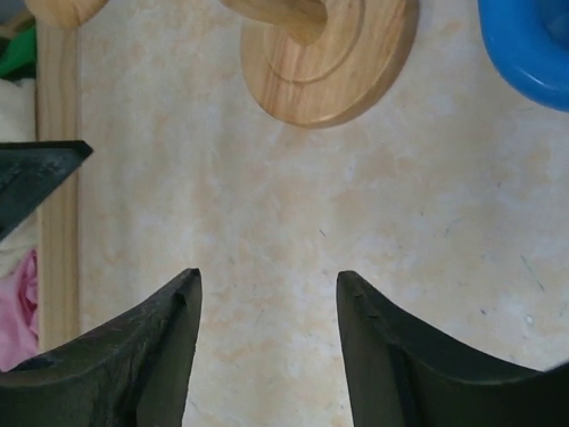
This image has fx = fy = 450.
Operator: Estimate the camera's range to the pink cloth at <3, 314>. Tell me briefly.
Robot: Maybe 600 mm.
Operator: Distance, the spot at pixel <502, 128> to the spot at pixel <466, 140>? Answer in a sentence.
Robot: It's about 23 mm.
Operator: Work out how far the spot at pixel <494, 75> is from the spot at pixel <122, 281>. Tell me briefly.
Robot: Roughly 450 mm.
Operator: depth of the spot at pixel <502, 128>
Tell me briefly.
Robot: Somewhere near 279 mm.
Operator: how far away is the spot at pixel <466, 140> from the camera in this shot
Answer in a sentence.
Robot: I'd say 293 mm.
